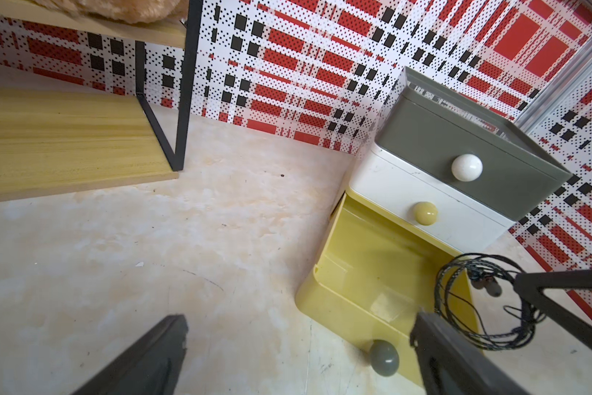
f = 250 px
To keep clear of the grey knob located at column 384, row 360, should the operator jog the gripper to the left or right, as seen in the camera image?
Left
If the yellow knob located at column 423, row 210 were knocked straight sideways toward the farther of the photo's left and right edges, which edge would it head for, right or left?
Left
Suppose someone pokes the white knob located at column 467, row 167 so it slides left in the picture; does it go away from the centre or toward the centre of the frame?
Toward the centre
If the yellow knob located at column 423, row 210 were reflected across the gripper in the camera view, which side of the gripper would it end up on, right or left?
Left
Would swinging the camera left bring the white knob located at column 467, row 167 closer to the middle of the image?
No
